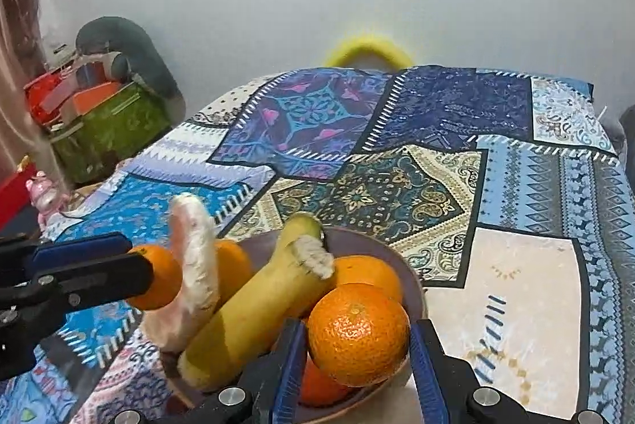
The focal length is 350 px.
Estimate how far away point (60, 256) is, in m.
0.12
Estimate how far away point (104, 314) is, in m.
0.28
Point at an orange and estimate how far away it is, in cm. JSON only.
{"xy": [357, 329], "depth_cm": 11.2}
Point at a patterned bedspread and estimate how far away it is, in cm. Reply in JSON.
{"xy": [494, 179], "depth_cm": 33.4}
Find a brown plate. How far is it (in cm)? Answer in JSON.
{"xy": [341, 241], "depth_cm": 30.0}
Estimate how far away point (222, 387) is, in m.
0.19
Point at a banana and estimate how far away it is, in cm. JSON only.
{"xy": [243, 329], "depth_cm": 18.4}
